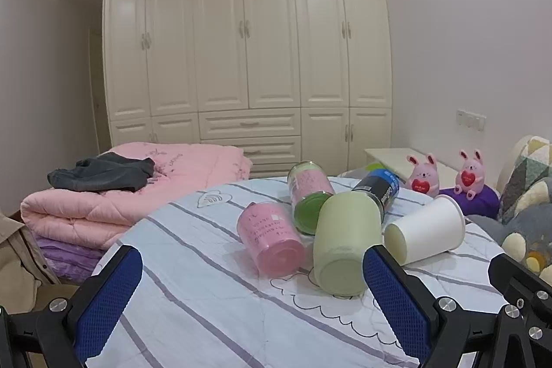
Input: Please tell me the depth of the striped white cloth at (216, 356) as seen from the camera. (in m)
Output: 0.173
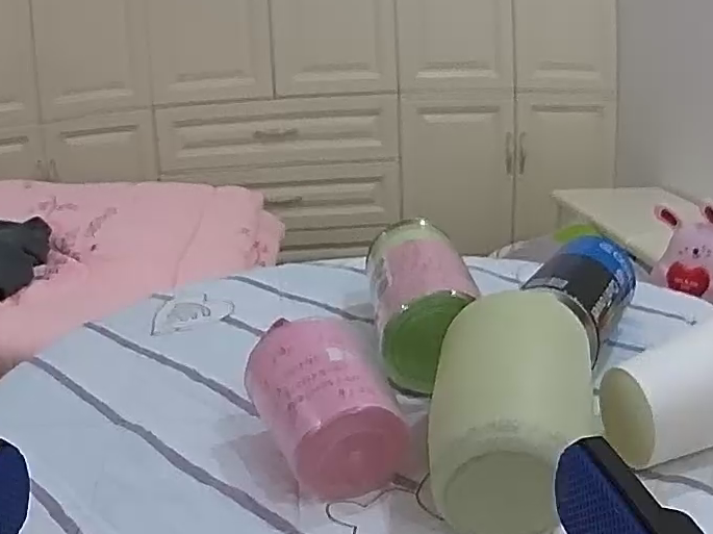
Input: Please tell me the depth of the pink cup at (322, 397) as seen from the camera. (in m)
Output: 0.269
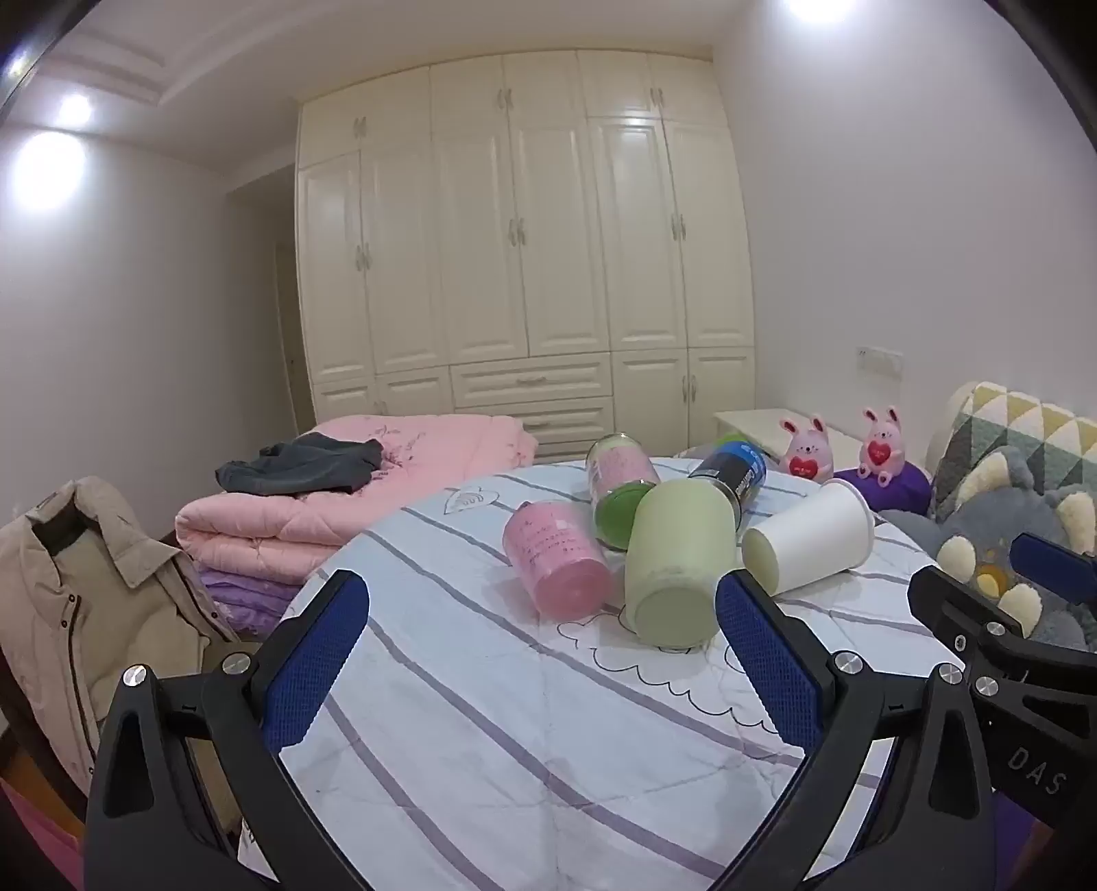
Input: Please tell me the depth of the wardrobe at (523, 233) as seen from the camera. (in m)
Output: 1.823
